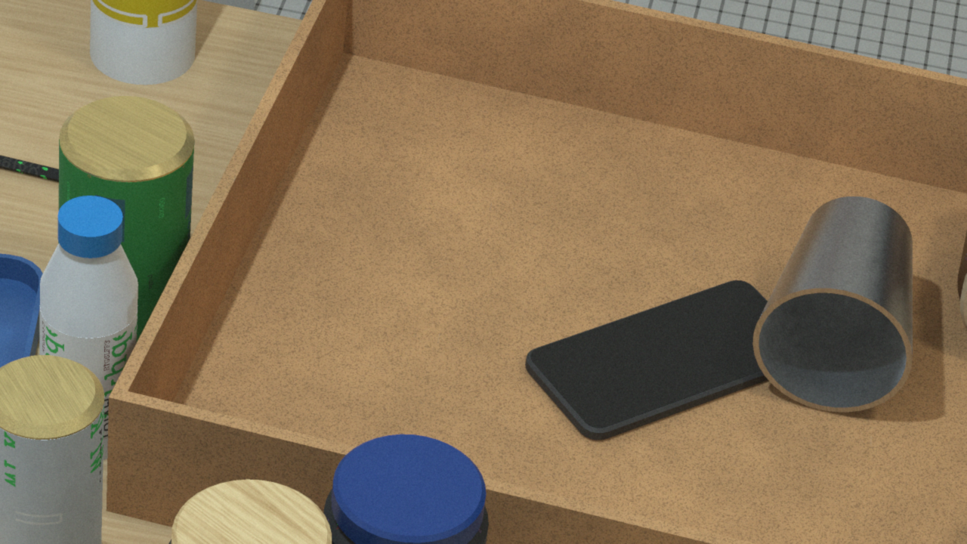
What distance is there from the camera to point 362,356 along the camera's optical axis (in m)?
1.564

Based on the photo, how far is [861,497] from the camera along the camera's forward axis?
1.520 metres

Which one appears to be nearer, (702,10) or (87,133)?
(87,133)

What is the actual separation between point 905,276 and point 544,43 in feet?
0.914

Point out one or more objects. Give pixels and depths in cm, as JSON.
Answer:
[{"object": "cup", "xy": [837, 329], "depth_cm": 159.8}]

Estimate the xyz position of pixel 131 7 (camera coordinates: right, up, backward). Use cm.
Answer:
(-19.5, 14.6, -168.9)

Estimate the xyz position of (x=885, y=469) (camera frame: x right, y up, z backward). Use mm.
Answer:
(203, -100, -1537)

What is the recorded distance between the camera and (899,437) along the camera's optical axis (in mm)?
1556

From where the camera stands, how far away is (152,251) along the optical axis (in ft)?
4.942

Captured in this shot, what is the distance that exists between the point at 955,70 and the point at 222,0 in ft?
2.522

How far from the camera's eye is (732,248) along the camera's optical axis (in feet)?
5.443

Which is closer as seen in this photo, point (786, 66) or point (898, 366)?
point (898, 366)

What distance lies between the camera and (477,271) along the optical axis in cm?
162.4

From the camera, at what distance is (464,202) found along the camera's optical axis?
1667 mm

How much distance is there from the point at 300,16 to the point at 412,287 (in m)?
1.472

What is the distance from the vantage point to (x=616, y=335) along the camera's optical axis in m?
1.583

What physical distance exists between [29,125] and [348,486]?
0.462 metres

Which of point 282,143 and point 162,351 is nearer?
point 162,351
